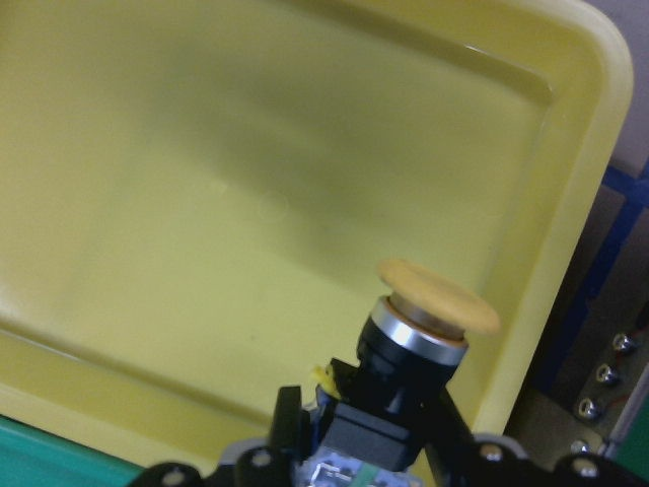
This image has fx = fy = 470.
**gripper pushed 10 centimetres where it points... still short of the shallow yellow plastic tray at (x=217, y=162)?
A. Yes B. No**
B

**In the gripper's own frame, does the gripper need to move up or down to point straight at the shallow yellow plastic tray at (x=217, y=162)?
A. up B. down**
A

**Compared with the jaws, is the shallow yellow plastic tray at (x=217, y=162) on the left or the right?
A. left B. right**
A

